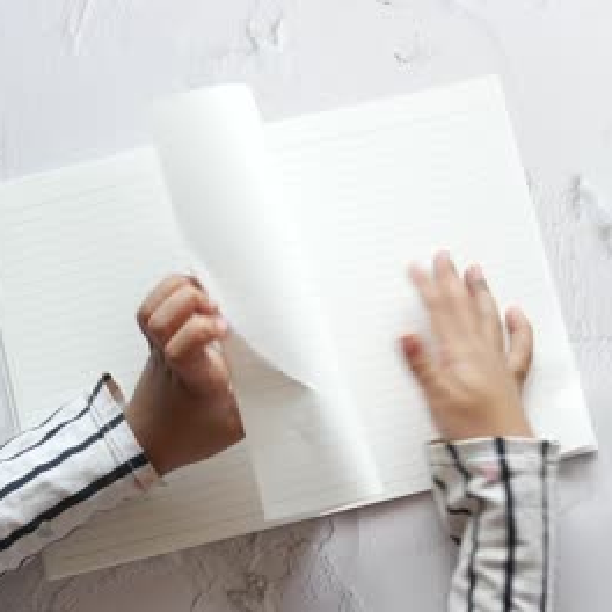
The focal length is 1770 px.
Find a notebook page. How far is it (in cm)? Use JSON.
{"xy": [260, 300], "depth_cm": 96.3}
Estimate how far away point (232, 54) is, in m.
1.09
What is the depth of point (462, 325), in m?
1.04
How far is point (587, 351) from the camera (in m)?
1.06
